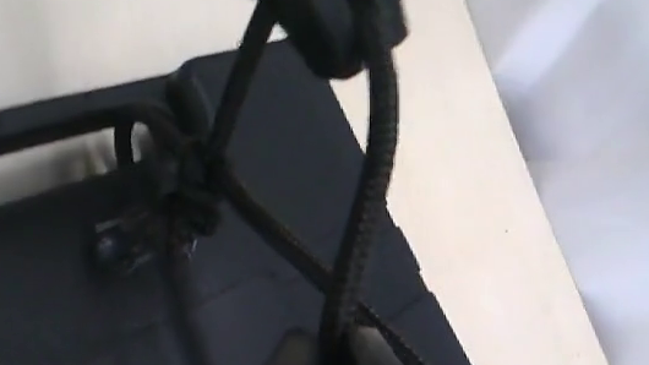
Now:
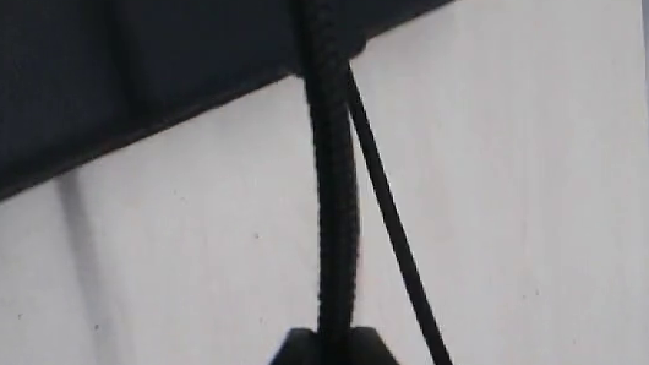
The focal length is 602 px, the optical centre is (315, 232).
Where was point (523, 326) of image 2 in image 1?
out of view
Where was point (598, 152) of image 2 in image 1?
out of view
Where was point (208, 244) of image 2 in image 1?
out of view
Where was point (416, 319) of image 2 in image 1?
out of view
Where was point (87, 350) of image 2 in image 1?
out of view
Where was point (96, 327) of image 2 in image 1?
out of view
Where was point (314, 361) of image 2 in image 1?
on the gripper
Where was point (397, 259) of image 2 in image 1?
out of view
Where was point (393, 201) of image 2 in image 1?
out of view
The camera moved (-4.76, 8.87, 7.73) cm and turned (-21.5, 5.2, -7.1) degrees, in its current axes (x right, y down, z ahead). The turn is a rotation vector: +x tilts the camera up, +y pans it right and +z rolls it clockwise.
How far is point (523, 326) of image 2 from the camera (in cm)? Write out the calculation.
Match in image 1: out of view, so can't triangulate
Depth by eye: about 37.0 cm
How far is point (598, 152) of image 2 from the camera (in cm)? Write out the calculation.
Match in image 1: out of view, so can't triangulate
Depth by eye: about 41.5 cm
